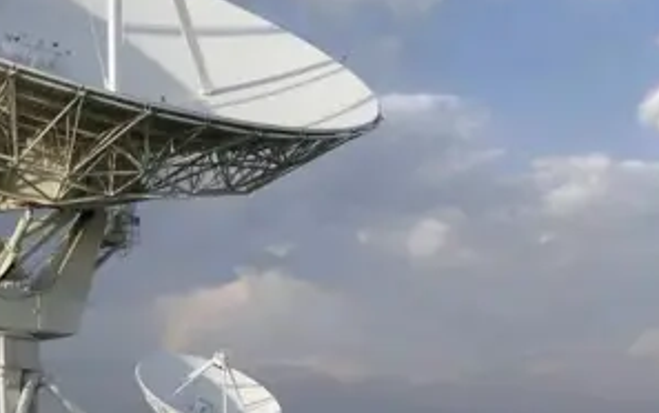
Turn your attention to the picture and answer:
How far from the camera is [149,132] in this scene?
29122mm

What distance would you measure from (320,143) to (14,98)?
267 inches

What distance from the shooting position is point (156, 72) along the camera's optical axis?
32.3 metres

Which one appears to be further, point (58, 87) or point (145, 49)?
point (145, 49)

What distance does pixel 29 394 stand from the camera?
3374 centimetres

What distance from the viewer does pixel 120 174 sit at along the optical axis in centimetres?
3049

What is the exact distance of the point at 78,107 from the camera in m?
28.1

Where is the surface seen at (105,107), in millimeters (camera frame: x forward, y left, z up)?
(28175, 4497, 1981)

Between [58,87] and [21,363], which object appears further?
[21,363]

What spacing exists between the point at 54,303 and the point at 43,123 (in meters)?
6.25

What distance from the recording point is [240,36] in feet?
112

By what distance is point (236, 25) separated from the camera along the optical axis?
34.5 m

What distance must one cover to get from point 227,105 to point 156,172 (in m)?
2.28

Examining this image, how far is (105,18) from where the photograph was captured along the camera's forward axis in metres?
33.4

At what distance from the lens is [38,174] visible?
101 feet

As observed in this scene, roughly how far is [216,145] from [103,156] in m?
2.41

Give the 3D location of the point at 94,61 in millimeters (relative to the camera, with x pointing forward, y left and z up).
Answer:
(32111, 5377, 3322)

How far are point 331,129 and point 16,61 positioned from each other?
6.91 meters

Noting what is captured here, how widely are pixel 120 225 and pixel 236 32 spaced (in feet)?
18.4

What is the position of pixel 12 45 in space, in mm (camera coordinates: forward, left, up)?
(30650, 6921, 3508)
